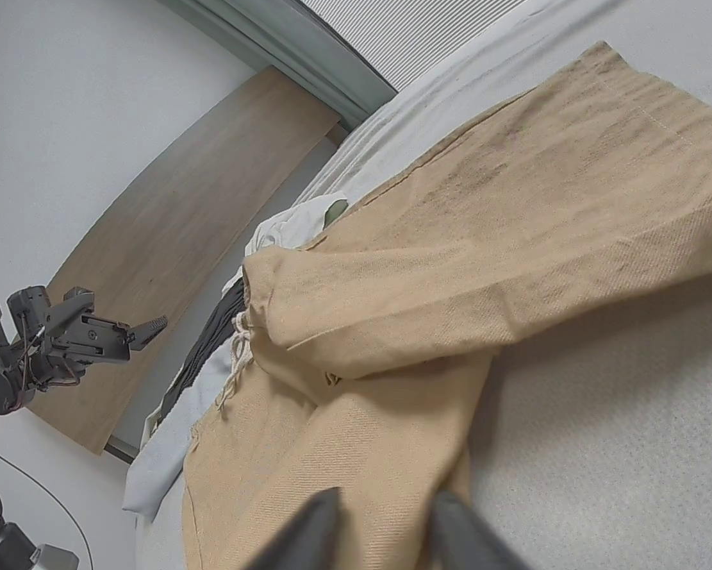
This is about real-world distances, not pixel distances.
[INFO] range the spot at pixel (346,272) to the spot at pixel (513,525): 120 mm.
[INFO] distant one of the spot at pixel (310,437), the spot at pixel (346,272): The spot at pixel (346,272).
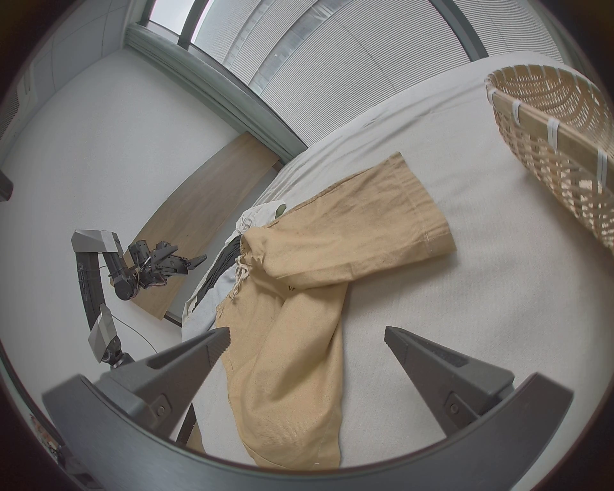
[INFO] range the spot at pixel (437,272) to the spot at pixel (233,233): 721 mm.
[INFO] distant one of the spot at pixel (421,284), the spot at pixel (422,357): The spot at pixel (421,284).
